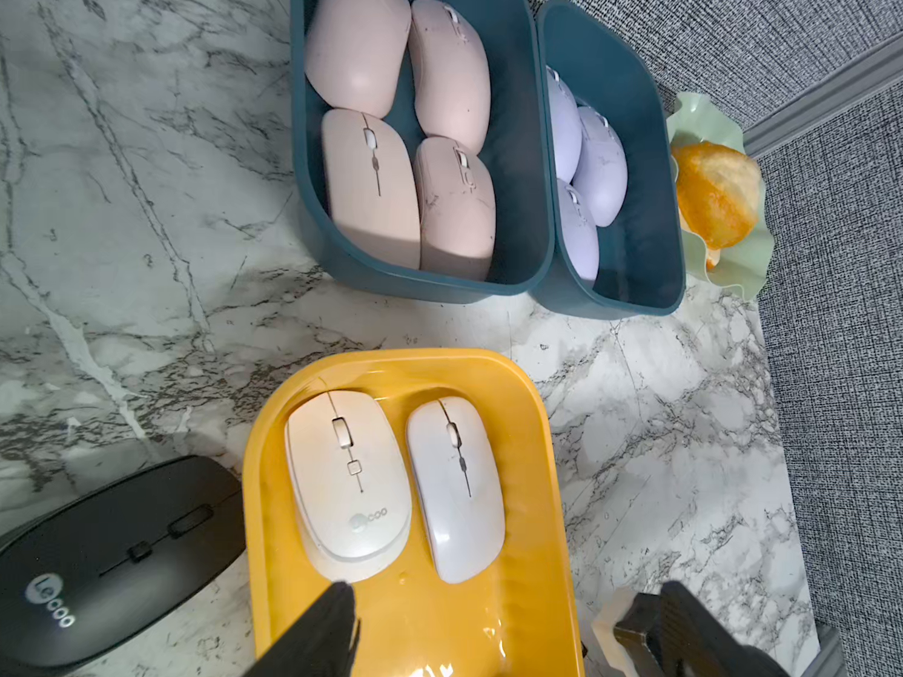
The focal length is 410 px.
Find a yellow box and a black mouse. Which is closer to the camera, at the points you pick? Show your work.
Yellow box: pixel (468, 652), depth ≈ 26.8 cm
Black mouse: pixel (96, 568), depth ≈ 15.5 cm
Depths: 15.5 < 26.8
Closer to the camera: black mouse
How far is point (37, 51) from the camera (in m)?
0.19
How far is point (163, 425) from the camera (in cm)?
19.5
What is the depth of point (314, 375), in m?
0.18
